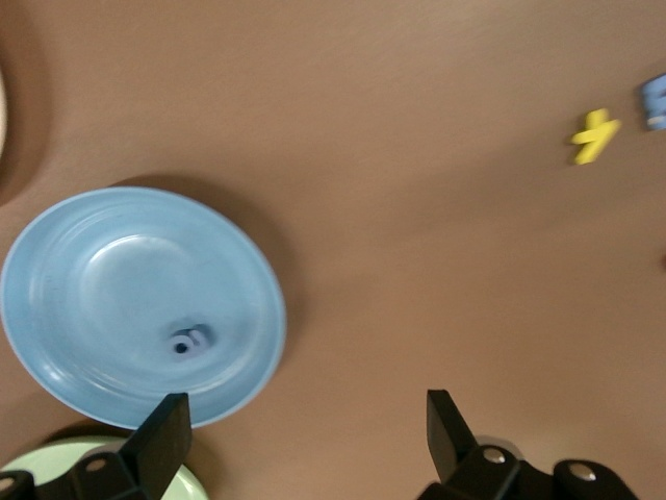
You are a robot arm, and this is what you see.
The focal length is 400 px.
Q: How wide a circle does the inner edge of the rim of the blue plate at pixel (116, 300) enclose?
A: About 19 cm
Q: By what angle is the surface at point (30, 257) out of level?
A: About 49 degrees
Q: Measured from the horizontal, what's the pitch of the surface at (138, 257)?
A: About 1 degree
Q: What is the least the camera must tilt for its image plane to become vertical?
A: About 70 degrees
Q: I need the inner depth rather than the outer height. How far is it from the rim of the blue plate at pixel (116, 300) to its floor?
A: About 2 cm
